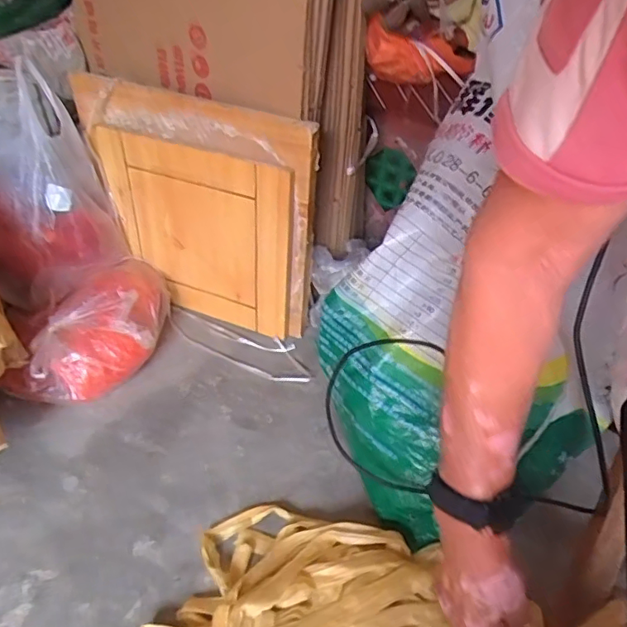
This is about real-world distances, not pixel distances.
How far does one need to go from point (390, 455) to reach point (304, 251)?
0.32 meters

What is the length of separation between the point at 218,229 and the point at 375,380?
341 millimetres

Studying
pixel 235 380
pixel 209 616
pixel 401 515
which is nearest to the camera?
pixel 209 616

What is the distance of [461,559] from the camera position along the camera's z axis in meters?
0.41

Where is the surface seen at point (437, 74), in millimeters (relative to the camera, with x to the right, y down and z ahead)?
(170, -330, 736)

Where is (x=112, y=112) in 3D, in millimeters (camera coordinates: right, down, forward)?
(-288, -289, 766)

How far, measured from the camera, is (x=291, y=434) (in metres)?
0.76

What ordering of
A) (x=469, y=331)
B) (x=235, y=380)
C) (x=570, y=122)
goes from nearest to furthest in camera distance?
(x=570, y=122) < (x=469, y=331) < (x=235, y=380)

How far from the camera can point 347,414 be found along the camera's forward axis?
2.240ft

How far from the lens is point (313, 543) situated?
612 millimetres

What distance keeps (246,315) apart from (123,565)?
1.327ft

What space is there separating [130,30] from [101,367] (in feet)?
1.78

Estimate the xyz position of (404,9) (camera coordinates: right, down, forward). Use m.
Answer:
(0.116, -0.390, 0.685)

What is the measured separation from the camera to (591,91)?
0.703ft

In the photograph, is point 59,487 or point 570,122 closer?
point 570,122

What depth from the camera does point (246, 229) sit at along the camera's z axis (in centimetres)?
79.0

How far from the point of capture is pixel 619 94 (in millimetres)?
206

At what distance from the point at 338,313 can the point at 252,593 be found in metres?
0.33

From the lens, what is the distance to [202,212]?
0.80 m

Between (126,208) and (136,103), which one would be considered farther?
(126,208)

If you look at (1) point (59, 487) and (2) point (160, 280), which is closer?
(1) point (59, 487)

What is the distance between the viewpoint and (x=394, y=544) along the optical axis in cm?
60.6

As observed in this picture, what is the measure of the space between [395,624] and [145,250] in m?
0.66
